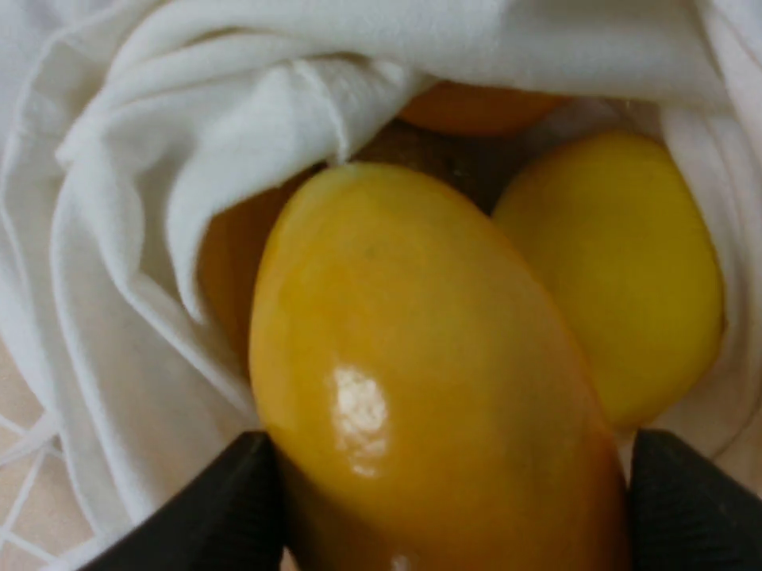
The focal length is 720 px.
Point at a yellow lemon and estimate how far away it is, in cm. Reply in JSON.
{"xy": [595, 215], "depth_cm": 16.3}
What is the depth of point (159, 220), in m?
0.153
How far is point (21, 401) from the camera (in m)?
0.230
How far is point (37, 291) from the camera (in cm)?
16.6
